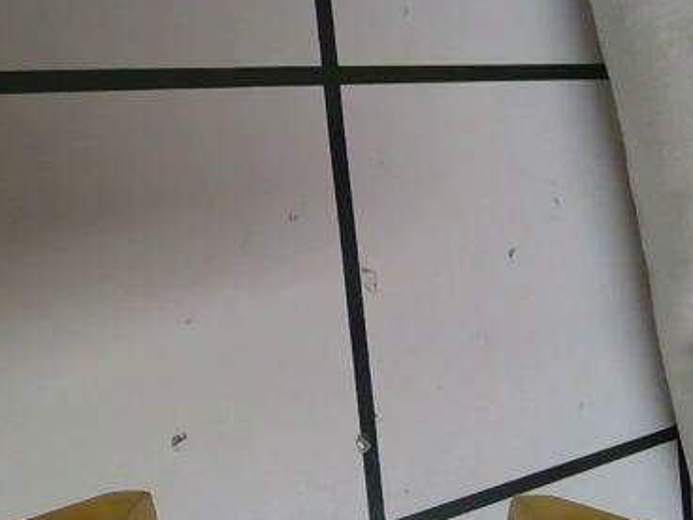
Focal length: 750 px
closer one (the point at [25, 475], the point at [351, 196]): the point at [25, 475]
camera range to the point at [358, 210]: 6 in
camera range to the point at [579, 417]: 8 in
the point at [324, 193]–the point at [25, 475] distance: 3 in
